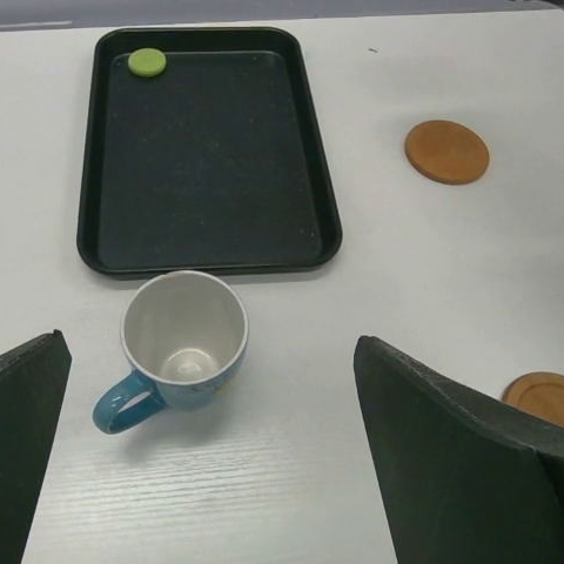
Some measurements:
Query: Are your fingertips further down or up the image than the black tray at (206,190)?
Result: down
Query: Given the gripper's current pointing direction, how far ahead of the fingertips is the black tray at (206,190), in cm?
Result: ~31.8 centimetres
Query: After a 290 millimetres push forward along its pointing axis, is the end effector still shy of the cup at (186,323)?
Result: nope
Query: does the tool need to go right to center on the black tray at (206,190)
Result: nope
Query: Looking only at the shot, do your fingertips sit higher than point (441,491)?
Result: yep
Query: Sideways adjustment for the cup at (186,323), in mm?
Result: 30 millimetres left
